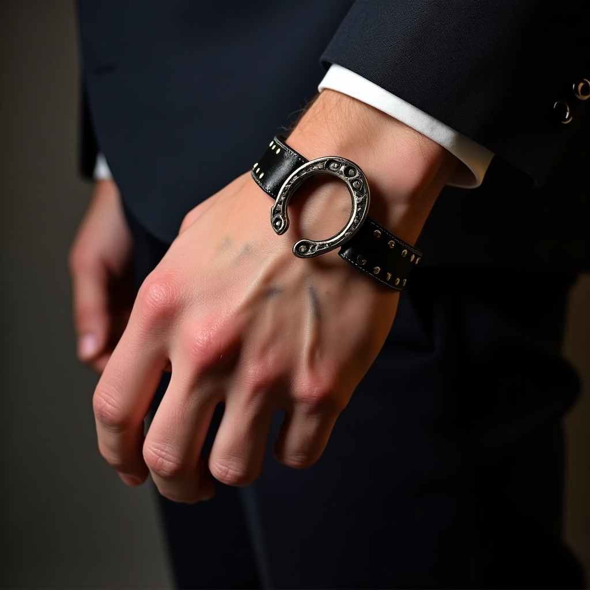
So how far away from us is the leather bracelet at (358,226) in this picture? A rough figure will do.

30 cm

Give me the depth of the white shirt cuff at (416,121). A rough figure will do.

31 cm

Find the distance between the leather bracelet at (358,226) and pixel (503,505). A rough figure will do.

20 cm

